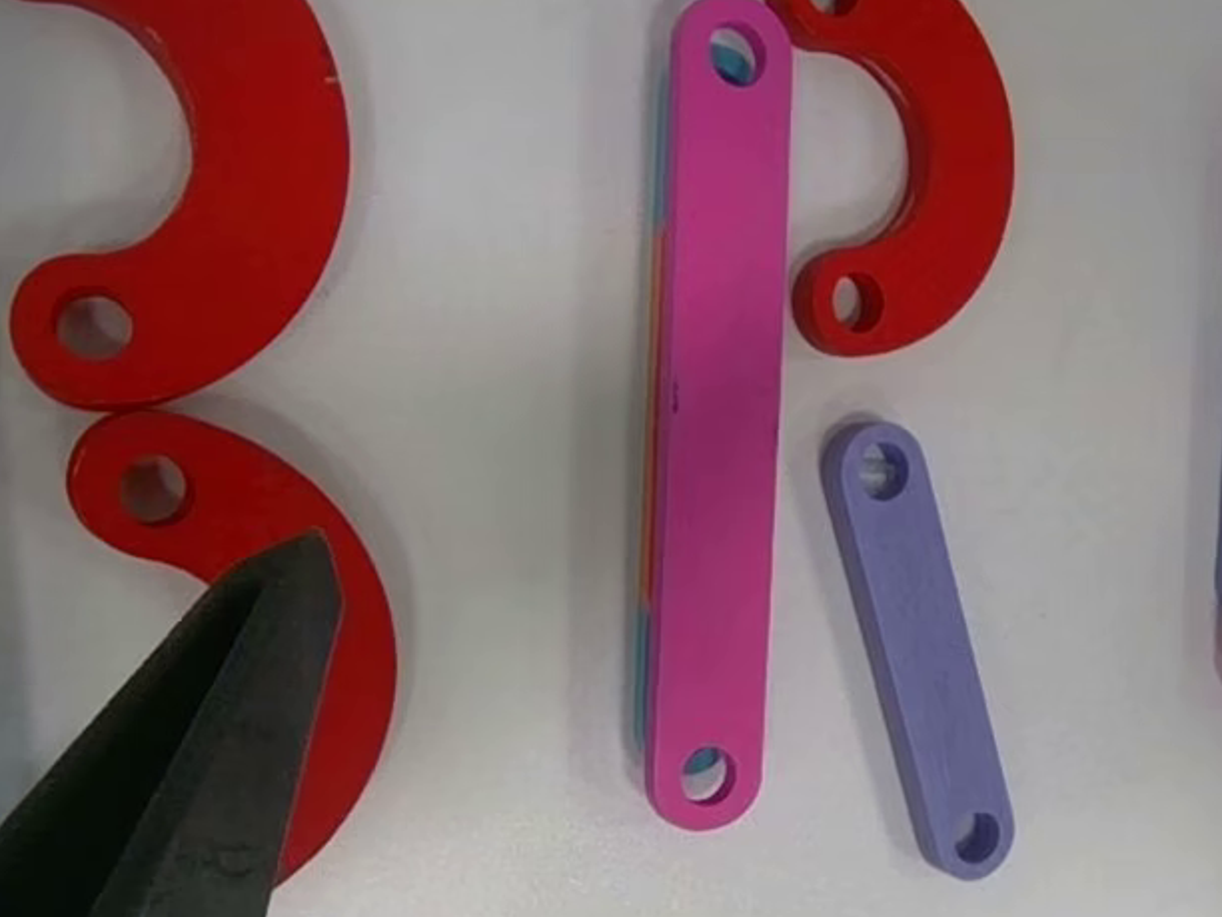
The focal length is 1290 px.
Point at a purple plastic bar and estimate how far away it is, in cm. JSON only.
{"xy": [877, 474], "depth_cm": 22.8}
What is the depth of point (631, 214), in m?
0.205
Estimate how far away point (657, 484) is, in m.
0.204
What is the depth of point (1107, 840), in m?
0.265
